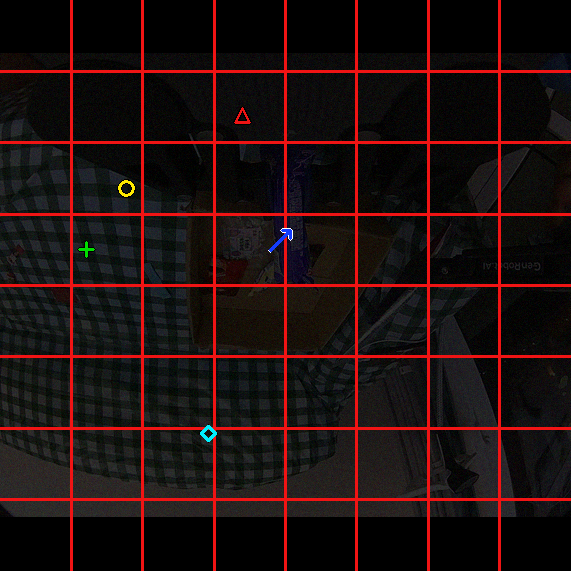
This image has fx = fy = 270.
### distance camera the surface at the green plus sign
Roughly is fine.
43 cm

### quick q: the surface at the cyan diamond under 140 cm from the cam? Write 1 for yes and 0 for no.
1

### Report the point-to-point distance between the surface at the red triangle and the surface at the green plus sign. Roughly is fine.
56 cm

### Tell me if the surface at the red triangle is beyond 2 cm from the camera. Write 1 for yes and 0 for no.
1

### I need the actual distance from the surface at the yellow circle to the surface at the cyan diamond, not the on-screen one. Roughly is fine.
66 cm

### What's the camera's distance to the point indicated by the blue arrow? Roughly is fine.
14 cm

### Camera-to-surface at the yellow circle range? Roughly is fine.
36 cm

